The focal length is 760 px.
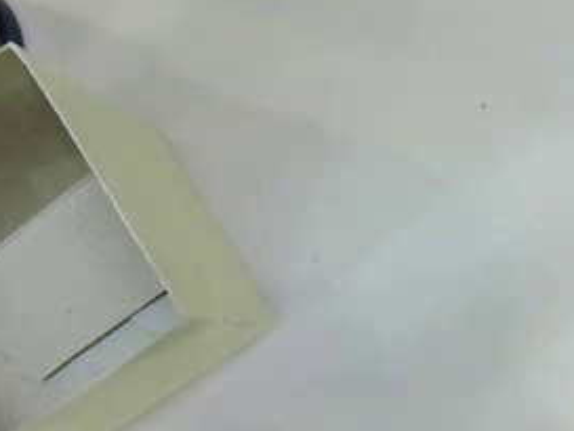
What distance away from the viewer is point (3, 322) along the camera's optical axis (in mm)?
272

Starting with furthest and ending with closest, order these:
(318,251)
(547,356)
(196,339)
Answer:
1. (318,251)
2. (547,356)
3. (196,339)

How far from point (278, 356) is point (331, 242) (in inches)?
1.61

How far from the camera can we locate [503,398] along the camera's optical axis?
0.226 metres

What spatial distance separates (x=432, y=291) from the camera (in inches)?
9.35

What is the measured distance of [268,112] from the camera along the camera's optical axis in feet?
0.859

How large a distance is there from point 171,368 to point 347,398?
2.39 inches

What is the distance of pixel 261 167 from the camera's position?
0.849ft

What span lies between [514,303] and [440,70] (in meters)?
0.082

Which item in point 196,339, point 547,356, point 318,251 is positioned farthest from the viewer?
point 318,251

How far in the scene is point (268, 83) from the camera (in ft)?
0.866

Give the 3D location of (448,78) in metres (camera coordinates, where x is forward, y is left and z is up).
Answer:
(0.249, -0.053, 0.047)

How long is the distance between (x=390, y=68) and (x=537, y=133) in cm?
5.4

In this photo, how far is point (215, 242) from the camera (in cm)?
23.6

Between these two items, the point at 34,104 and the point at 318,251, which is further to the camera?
the point at 318,251

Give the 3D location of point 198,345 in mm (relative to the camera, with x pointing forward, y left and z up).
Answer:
(199, 24, -34)

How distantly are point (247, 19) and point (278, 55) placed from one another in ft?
0.064

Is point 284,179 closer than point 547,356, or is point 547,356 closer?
point 547,356

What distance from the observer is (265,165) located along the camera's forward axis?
25.9 cm

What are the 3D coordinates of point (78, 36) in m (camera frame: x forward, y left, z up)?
(0.287, 0.082, 0.071)

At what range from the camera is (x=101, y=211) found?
0.270 m

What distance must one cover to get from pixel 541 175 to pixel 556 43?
1.86 inches

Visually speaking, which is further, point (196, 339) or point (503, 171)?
point (503, 171)
